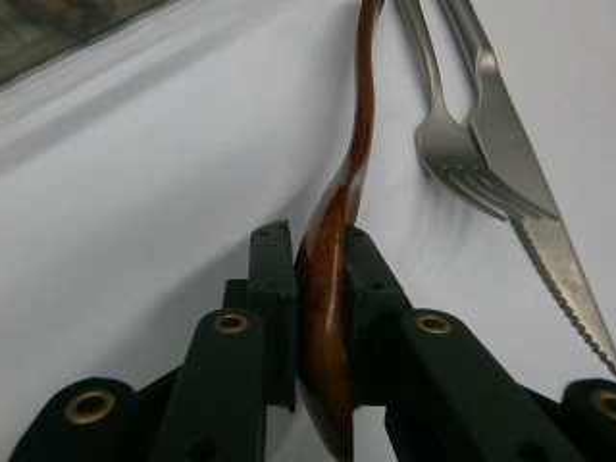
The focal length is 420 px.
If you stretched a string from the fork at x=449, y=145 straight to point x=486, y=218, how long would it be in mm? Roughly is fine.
30
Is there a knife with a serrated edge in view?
Yes, a knife with a serrated edge is on the right.
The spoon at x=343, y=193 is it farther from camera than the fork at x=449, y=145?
No.
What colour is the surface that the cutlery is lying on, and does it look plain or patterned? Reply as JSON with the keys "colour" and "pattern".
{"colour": "white", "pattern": "plain"}
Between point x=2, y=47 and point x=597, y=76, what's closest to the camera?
point x=2, y=47
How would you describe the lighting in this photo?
Dim and soft, with faint shadows
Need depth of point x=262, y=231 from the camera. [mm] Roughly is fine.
104
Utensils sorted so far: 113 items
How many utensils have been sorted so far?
113 items
